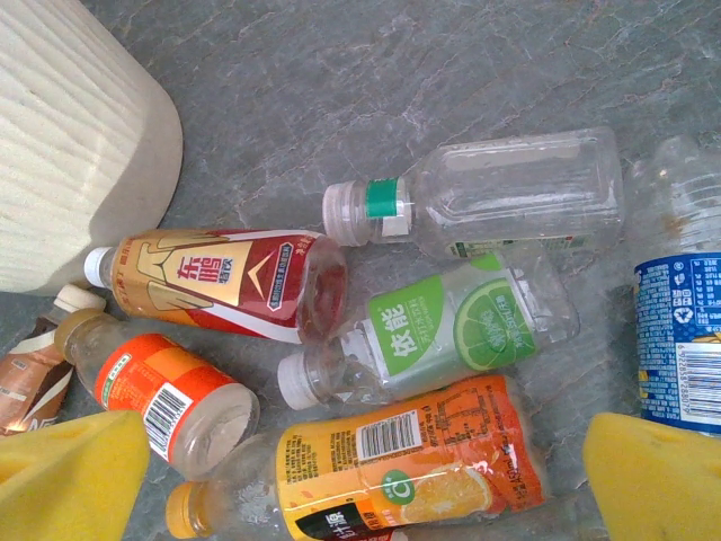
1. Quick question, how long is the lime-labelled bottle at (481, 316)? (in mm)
160 millimeters.
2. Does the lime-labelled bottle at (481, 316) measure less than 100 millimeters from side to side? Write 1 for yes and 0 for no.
1
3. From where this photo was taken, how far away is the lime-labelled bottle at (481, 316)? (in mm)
215 millimeters.
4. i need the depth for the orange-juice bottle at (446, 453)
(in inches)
7.9 inches.
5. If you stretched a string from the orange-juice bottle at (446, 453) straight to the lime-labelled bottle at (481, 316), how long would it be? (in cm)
6.6 centimeters.
